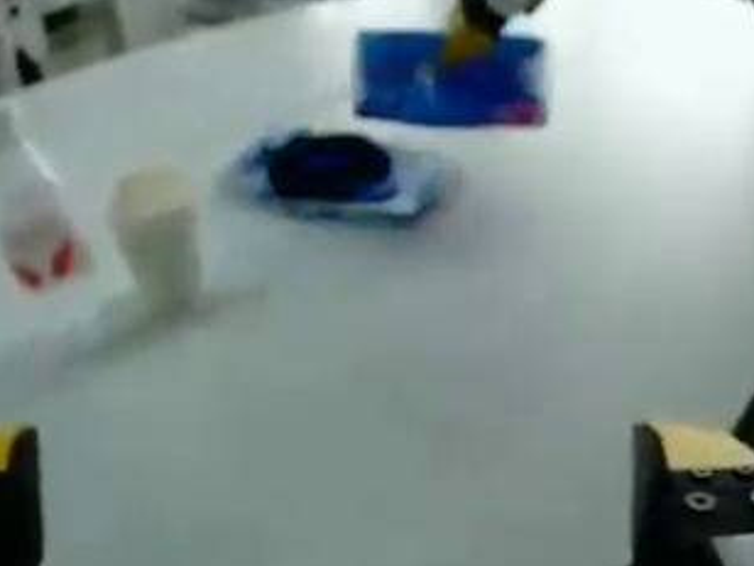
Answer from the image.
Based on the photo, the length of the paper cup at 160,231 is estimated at 10.5cm.
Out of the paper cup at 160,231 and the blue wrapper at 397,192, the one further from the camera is the blue wrapper.
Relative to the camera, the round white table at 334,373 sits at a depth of 29.6cm.
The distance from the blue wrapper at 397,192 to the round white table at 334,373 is 19.1cm.
